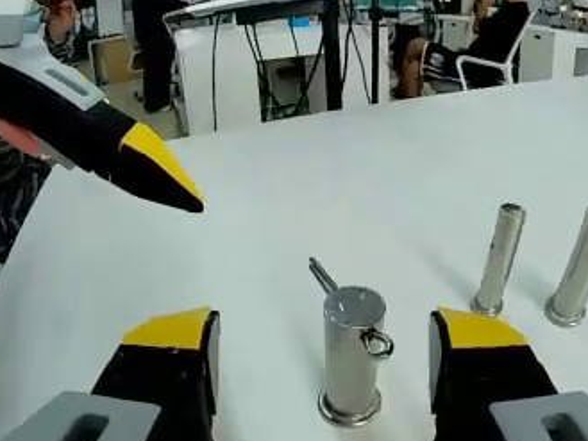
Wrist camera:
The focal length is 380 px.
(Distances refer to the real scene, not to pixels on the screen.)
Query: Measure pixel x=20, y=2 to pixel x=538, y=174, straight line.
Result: About 409 mm.
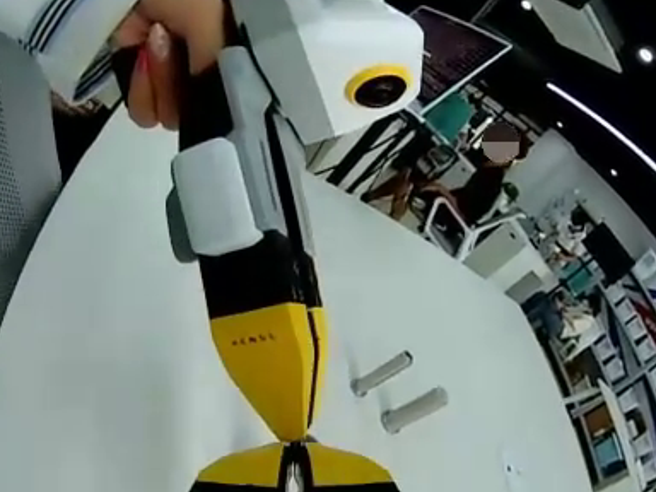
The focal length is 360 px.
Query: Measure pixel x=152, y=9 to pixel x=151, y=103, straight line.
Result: About 42 mm.
